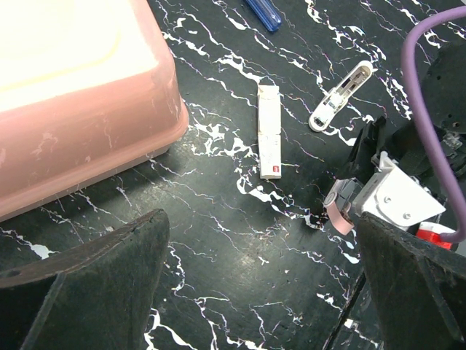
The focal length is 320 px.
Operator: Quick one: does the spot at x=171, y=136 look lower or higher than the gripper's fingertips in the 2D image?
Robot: higher
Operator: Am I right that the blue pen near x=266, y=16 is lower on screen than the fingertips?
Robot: no
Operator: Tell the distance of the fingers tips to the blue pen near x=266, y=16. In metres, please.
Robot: 0.380 m
